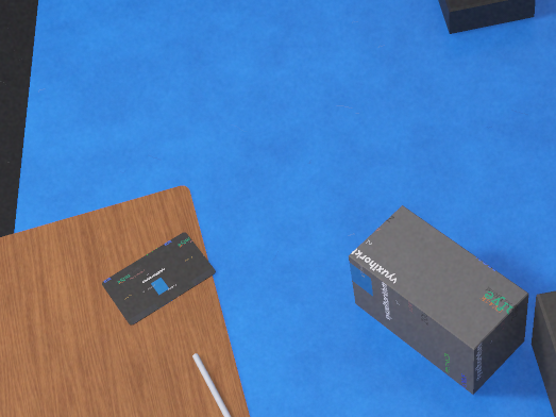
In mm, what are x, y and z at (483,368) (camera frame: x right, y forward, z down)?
(154, 847, 120)

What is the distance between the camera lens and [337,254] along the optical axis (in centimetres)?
95.7

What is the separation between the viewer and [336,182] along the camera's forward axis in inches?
39.44

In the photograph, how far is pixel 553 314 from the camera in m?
0.809

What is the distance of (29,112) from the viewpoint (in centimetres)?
110.1

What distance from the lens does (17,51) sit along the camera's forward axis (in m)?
2.453

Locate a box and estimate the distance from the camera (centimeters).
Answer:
(439, 298), 83.5 centimeters

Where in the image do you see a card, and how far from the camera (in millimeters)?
(157,278), 966 millimeters

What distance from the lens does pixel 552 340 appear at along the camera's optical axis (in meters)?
0.799

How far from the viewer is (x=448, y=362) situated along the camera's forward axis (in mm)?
860

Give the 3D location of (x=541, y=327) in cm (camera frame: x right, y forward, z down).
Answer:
(19.3, 82.6, 8.7)

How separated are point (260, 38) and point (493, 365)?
0.425 metres

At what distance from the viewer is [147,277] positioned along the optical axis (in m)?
0.968
